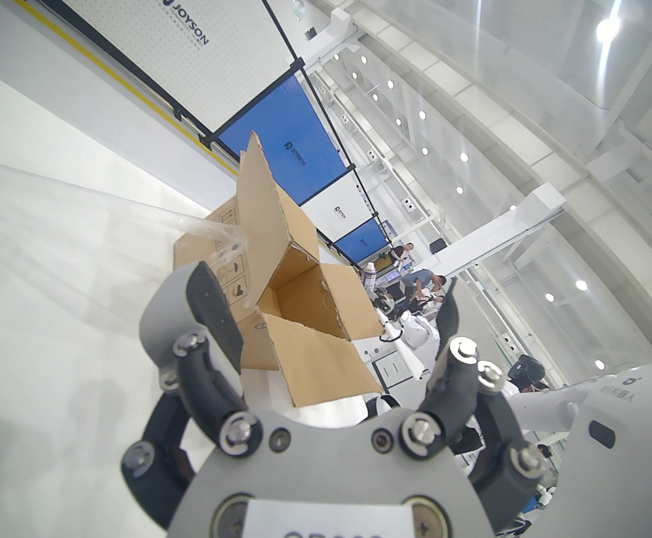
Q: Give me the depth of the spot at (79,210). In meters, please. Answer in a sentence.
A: The spot at (79,210) sits about 0.33 m away.
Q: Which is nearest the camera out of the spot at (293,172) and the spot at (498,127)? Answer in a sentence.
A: Pretty sure it's the spot at (293,172).
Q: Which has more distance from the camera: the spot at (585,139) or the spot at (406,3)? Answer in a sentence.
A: The spot at (406,3) is the farther one.
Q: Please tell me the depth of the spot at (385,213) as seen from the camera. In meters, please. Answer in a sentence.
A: That's 6.94 m.
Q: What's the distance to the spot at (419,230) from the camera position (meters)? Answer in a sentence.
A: It's about 7.00 m away.
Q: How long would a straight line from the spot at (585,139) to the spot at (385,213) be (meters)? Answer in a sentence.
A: It's about 4.33 m.
